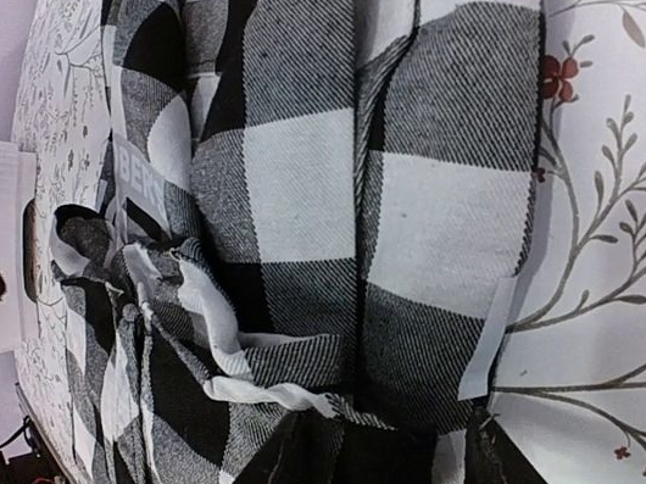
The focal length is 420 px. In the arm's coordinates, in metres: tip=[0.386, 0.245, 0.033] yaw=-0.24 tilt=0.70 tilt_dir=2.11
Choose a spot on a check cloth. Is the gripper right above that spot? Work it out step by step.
Check cloth: at (304, 168)
Spot straight below the gripper: (385, 428)
Offset right in the image ≈ -0.022 m
Offset up in the image ≈ 0.066 m
Image right, in the arm's axes = (cos(yaw), sin(yaw)) = (cos(-0.24), sin(-0.24)) = (0.971, -0.238)
Image up, in the arm's axes = (-sin(yaw), cos(yaw)) = (0.238, 0.971)
Move = offset right × image right + offset up × image up = -0.022 × (0.971, -0.238) + 0.066 × (0.238, 0.971) = (-0.006, 0.069) m
Target = tip + move = (0.386, 0.245) + (-0.006, 0.069) = (0.380, 0.314) m
Distance to move = √((-0.006)² + 0.069²) = 0.069 m
Lined up (within 0.02 m)? 0.069 ≥ 0.02, so no
